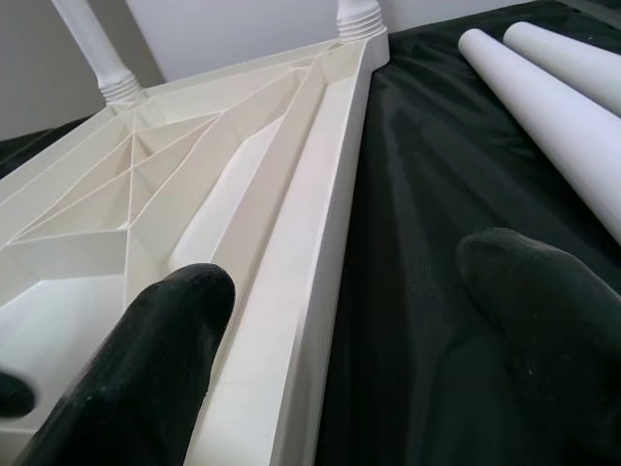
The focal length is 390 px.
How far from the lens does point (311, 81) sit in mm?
368

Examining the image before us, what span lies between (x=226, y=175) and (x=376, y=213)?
0.467 feet

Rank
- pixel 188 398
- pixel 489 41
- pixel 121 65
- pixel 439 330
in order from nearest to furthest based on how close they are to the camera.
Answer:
1. pixel 188 398
2. pixel 439 330
3. pixel 489 41
4. pixel 121 65

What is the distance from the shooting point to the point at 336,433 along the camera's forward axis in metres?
0.136

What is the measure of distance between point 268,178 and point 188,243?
6.7cm

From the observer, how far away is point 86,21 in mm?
499

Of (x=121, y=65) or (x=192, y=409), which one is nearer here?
(x=192, y=409)

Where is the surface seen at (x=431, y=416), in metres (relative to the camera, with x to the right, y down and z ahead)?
(0.041, 0.064, 0.133)

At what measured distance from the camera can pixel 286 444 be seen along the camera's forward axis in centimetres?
10.6

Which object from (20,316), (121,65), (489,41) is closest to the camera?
(20,316)

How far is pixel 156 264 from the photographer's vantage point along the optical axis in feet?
0.757

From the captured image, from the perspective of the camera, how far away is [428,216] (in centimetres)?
22.5

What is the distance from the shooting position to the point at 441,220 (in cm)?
21.8

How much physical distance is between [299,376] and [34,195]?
12.30 inches

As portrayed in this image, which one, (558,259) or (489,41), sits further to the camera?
(489,41)

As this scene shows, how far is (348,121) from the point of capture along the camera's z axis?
0.796 feet

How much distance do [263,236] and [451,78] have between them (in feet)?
0.879

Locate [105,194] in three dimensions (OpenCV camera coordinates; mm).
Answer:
(-160, -26, 306)

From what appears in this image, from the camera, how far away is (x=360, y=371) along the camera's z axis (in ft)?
0.508

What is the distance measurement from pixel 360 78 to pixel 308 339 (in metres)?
0.269

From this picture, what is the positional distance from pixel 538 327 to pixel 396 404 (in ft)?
0.267

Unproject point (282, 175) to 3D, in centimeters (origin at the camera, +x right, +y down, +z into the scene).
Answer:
(-1.7, -3.3, 24.5)
